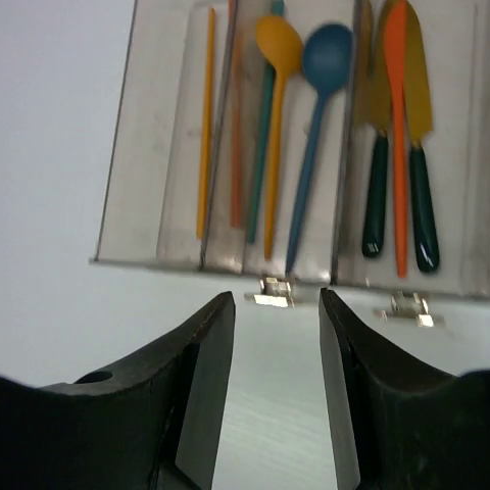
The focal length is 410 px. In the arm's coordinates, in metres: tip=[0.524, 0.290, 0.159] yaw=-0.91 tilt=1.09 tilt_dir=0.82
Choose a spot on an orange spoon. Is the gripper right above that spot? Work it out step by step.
Orange spoon: at (396, 22)
Going straight down, the gripper lands at: (337, 311)
Offset right in the picture ≈ 0.048 m
Offset up in the picture ≈ 0.183 m
Picture right, in the arm's axes = (cos(yaw), sin(yaw)) = (cos(-0.91), sin(-0.91)) = (0.614, -0.790)
Picture up, in the arm's axes = (-sin(yaw), cos(yaw)) = (0.790, 0.614)
Move = offset right × picture right + offset up × picture up = 0.048 × (0.614, -0.790) + 0.183 × (0.790, 0.614) = (0.174, 0.074) m
Goal = tip + move = (0.524, 0.290) + (0.174, 0.074) = (0.698, 0.364) m
Length of the move = √(0.174² + 0.074²) = 0.189 m
Lined up (within 0.02 m)? 0.189 ≥ 0.02, so no
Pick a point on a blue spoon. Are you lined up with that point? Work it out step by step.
Blue spoon: at (328, 46)
Going straight down, the gripper lands at: (337, 311)
Offset right in the picture ≈ 0.005 m, after correcting for the viewing angle (in raw pixels, the point is left of the landing spot)
Offset up in the picture ≈ 0.171 m
Picture right, in the arm's axes = (cos(yaw), sin(yaw)) = (cos(-0.91), sin(-0.91)) = (0.614, -0.790)
Picture up, in the arm's axes = (-sin(yaw), cos(yaw)) = (0.790, 0.614)
Move = offset right × picture right + offset up × picture up = 0.005 × (0.614, -0.790) + 0.171 × (0.790, 0.614) = (0.138, 0.101) m
Goal = tip + move = (0.524, 0.290) + (0.138, 0.101) = (0.662, 0.391) m
Length of the move = √(0.138² + 0.101²) = 0.171 m
Lined up (within 0.02 m)? 0.171 ≥ 0.02, so no
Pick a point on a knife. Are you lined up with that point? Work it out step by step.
Knife: at (417, 87)
Going straight down, the gripper lands at: (337, 311)
Offset right in the picture ≈ 0.058 m
Offset up in the picture ≈ 0.138 m
Picture right, in the arm's axes = (cos(yaw), sin(yaw)) = (cos(-0.91), sin(-0.91)) = (0.614, -0.790)
Picture up, in the arm's axes = (-sin(yaw), cos(yaw)) = (0.790, 0.614)
Move = offset right × picture right + offset up × picture up = 0.058 × (0.614, -0.790) + 0.138 × (0.790, 0.614) = (0.145, 0.039) m
Goal = tip + move = (0.524, 0.290) + (0.145, 0.039) = (0.669, 0.329) m
Length of the move = √(0.145² + 0.039²) = 0.150 m
Lined up (within 0.02 m)? 0.150 ≥ 0.02, so no
